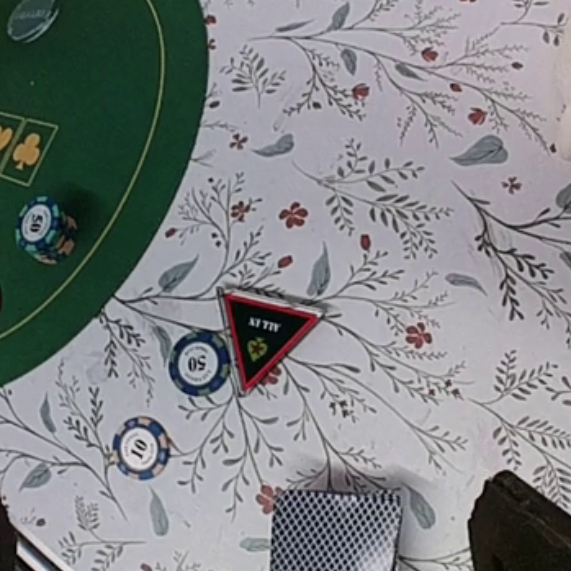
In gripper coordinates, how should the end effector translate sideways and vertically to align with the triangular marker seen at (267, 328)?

1.8 cm right; 9.9 cm down

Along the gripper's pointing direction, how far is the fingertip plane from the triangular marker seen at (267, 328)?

Roughly 20.1 cm

